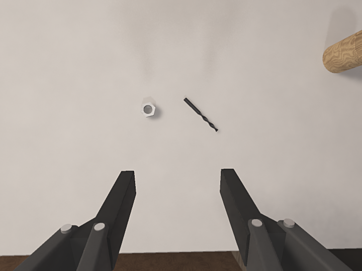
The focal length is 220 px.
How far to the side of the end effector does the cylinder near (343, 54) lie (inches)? right by 7.8 in
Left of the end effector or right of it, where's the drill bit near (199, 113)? right
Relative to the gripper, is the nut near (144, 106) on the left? yes
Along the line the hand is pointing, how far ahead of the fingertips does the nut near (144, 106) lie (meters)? 0.122 m
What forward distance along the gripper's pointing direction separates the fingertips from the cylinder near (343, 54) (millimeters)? 132 mm
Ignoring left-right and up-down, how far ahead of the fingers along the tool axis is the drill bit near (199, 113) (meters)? 0.127 m
